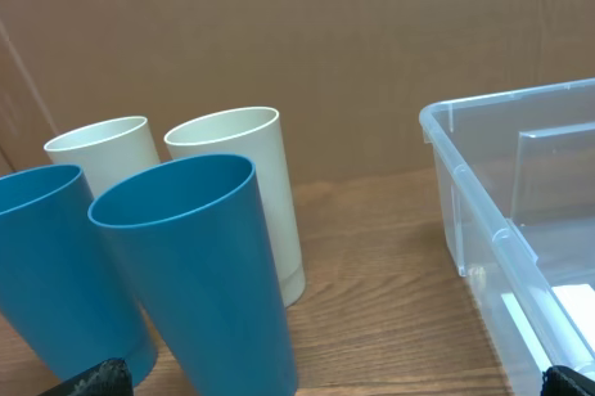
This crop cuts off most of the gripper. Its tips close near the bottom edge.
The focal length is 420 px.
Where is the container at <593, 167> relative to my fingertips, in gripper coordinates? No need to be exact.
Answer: It's 0.24 m right, 0.05 m down and 0.31 m forward in the gripper's frame.
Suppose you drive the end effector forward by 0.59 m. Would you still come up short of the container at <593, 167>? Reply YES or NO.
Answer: NO
